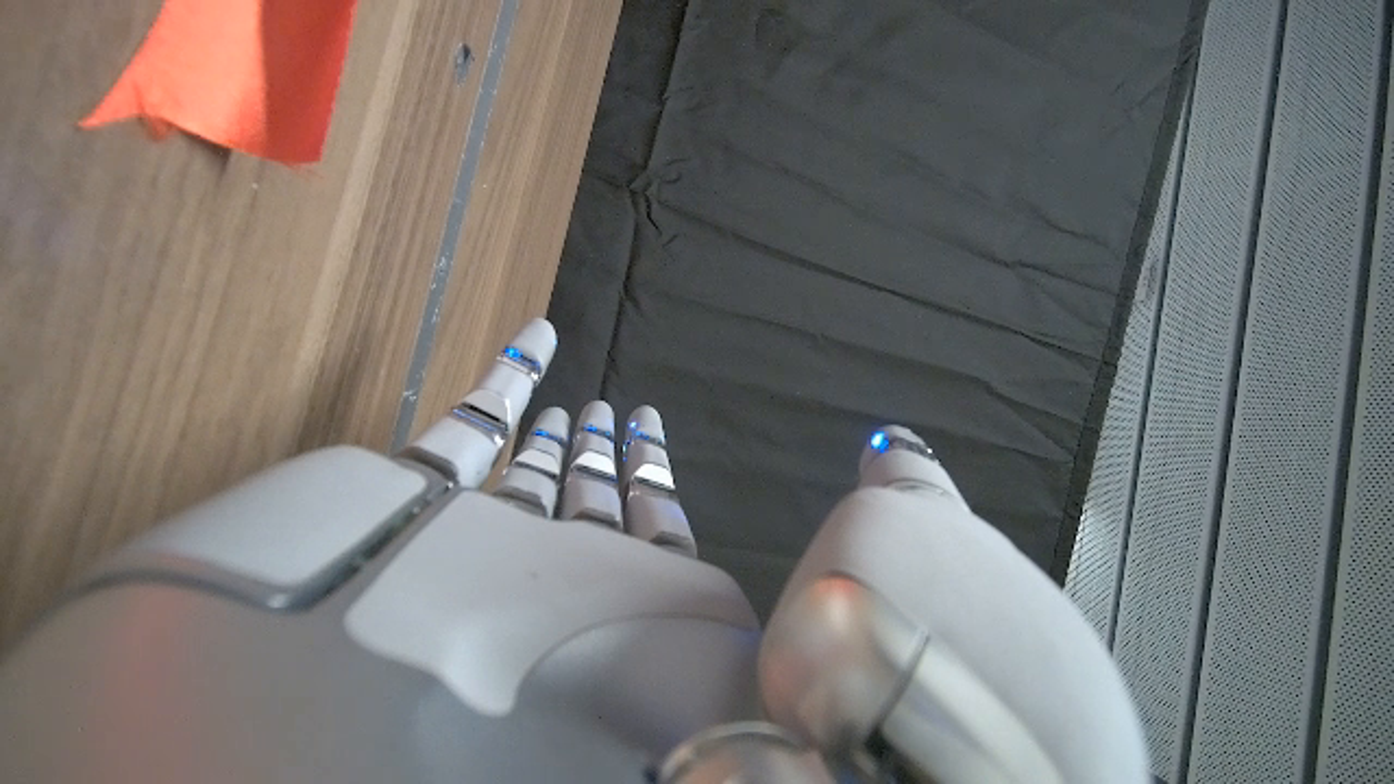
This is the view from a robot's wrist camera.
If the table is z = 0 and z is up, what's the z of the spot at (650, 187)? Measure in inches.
2.7 inches.
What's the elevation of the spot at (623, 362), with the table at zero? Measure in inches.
3.3 inches.
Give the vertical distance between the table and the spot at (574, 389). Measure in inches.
1.3 inches.
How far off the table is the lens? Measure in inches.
4.3 inches.
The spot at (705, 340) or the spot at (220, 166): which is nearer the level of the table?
The spot at (220, 166).
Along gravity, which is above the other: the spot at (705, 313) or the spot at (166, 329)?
The spot at (705, 313).
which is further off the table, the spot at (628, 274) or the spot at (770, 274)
The spot at (770, 274).
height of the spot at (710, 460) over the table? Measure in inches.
8.9 inches.
